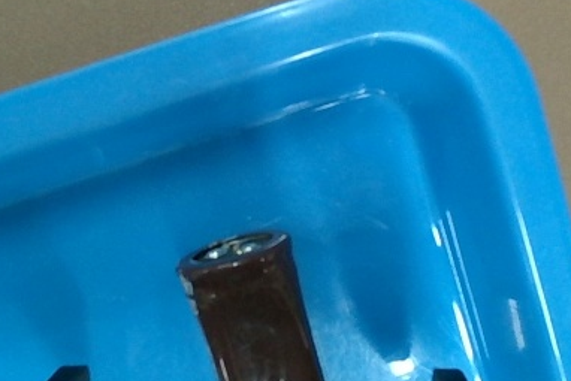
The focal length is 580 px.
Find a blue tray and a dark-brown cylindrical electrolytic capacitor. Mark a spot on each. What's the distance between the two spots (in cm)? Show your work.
Blue tray: pixel (2, 238), depth: about 15.8 cm
Dark-brown cylindrical electrolytic capacitor: pixel (241, 280), depth: about 13.5 cm
Difference across the image: about 6.8 cm
Depth difference = 15.8 - 13.5 = 2.3 cm
Total distance = sqrt(difference across the image^2 + depth difference^2) = sqrt(6.8^2 + 2.3^2) = 7.2 cm
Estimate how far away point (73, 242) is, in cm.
15.9
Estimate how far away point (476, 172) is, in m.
0.14
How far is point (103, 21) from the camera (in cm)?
15.5
